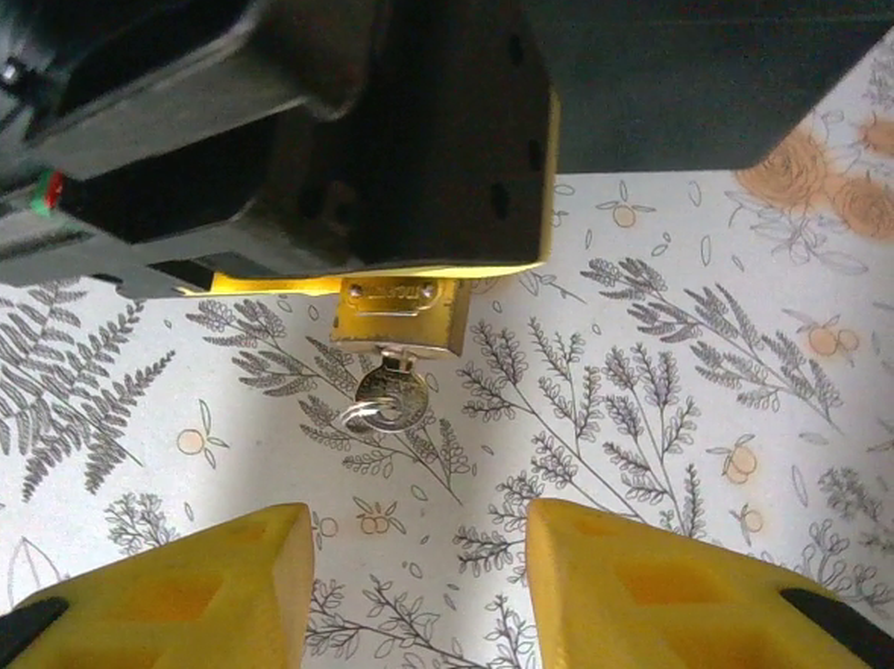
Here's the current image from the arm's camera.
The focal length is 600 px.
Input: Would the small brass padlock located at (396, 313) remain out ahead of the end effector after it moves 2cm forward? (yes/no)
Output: yes
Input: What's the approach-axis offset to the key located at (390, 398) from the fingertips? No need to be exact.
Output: approximately 4cm
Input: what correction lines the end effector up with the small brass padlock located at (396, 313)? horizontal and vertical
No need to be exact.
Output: left 0cm and up 2cm
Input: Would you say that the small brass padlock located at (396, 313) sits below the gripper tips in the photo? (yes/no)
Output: no
